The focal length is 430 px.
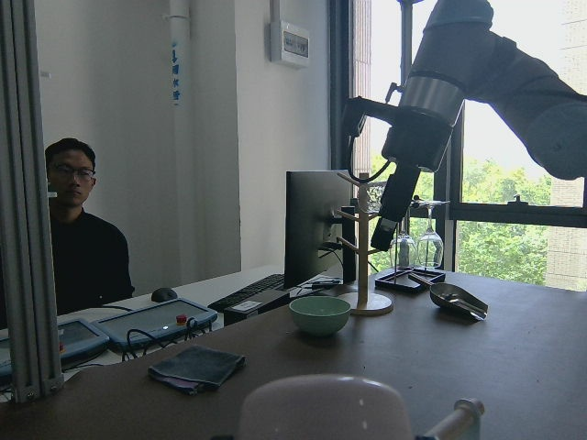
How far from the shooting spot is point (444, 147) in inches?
20.54

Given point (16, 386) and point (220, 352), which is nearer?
point (16, 386)

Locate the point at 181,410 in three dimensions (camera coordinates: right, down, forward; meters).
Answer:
(-0.165, 0.275, 0.623)

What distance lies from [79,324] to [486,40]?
1.183 m

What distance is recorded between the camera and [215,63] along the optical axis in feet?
8.573

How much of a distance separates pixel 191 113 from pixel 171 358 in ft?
7.370

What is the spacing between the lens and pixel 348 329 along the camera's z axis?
3.080 feet

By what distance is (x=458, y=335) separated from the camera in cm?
89.6

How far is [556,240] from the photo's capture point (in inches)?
99.27

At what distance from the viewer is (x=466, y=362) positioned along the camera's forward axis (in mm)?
768

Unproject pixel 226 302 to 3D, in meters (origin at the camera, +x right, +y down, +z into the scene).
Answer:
(-0.224, 0.263, 1.410)

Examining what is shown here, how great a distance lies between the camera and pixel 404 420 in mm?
145

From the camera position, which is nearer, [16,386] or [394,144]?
[394,144]

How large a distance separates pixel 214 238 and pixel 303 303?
1901 millimetres

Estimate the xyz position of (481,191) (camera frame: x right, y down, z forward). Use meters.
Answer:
(1.213, -0.203, 2.753)

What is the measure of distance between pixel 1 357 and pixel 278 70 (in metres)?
2.357

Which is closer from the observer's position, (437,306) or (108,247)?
(437,306)

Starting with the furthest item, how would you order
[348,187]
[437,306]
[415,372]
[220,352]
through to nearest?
[348,187] > [437,306] > [220,352] > [415,372]

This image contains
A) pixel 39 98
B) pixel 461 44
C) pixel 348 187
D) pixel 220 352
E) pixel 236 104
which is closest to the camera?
pixel 461 44

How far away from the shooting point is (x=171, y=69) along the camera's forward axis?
276.8 cm

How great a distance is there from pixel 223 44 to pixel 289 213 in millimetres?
1825

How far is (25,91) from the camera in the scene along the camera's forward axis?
61.4 centimetres

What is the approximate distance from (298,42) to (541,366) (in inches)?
102.92
